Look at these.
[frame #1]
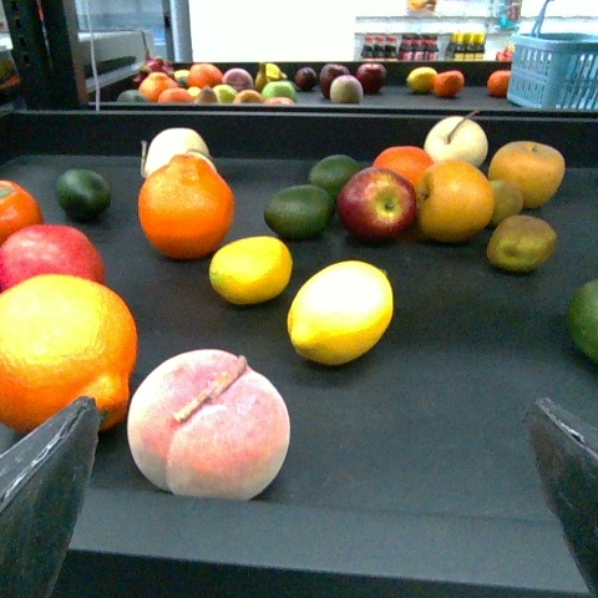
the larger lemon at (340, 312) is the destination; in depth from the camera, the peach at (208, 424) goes farther
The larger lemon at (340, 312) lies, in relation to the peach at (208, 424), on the right side of it in the image.
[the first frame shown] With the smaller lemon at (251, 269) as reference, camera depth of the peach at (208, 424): closer.
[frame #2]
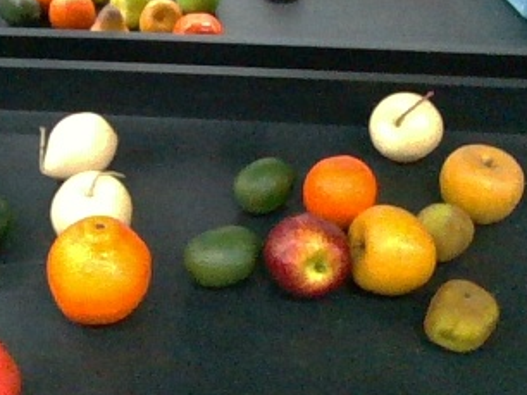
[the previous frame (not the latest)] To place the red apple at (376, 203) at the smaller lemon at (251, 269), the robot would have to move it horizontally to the left in the image.
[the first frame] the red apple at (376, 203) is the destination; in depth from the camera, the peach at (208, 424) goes farther
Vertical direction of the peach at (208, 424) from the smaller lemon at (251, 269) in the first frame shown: down
